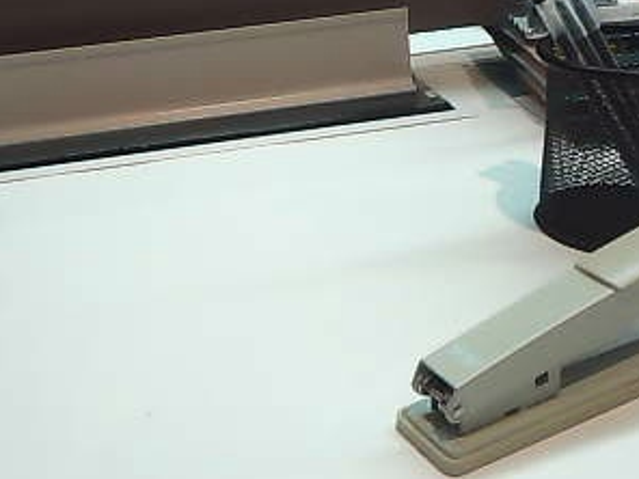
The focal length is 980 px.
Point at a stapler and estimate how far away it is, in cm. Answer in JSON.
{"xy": [614, 331], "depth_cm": 38.8}
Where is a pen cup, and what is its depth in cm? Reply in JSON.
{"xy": [629, 126], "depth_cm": 48.5}
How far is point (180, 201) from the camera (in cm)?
60.5
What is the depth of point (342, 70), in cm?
77.5
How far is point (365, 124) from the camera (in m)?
0.70
